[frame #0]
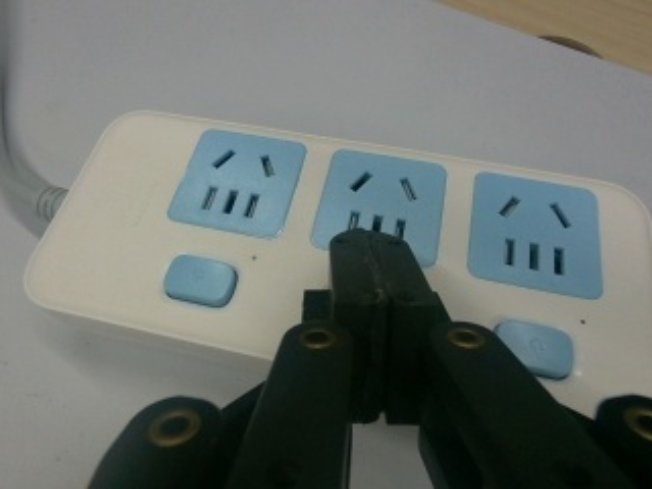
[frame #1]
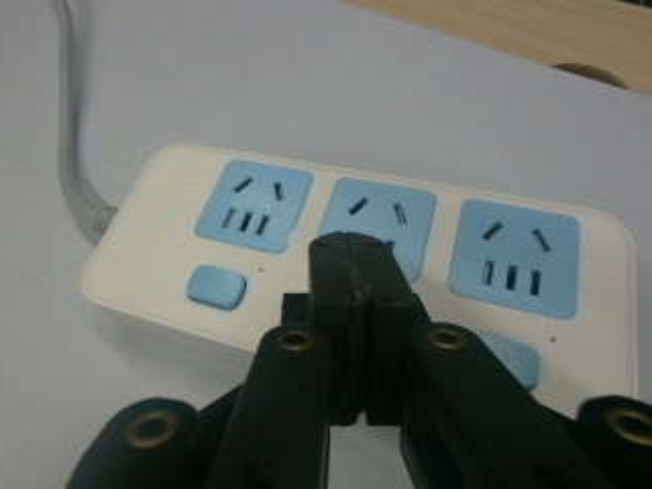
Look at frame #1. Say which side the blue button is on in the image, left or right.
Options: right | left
left
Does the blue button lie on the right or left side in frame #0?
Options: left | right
left
